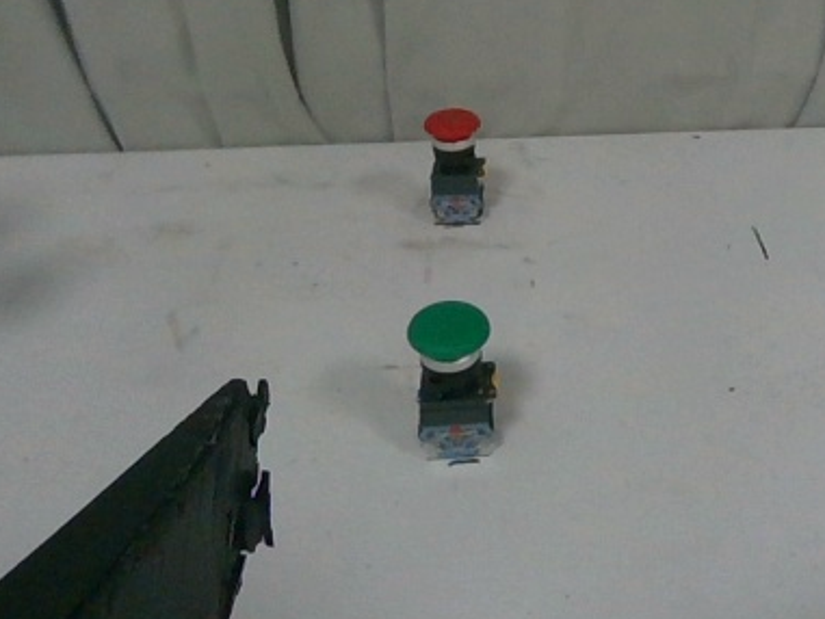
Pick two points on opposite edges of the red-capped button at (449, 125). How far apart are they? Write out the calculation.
Real span ~ 3.6 cm
Edge pixels: (425, 125), (479, 125)
Span in the image = 479 - 425 = 54 px
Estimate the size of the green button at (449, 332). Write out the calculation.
Real span ~ 3.7 cm
Edge pixels: (408, 332), (488, 332)
Span in the image = 488 - 408 = 80 px
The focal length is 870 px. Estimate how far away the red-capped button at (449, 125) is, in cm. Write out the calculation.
Distance from the camera = focal length * real span / span in the image = 870 * 3.6 / 54 = 58.0 cm
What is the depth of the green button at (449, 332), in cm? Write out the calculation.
Distance from the camera = focal length * real span / span in the image = 870 * 3.7 / 80 = 40.2 cm
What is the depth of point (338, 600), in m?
0.367
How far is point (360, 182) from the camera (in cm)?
66.5
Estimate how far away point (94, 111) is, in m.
0.693
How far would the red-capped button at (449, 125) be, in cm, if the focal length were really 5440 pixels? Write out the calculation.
Distance from the camera = focal length * real span / span in the image = 5440 * 3.6 / 54 = 362.7 cm
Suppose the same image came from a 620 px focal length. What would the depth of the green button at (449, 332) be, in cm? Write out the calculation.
Distance from the camera = focal length * real span / span in the image = 620 * 3.7 / 80 = 28.7 cm
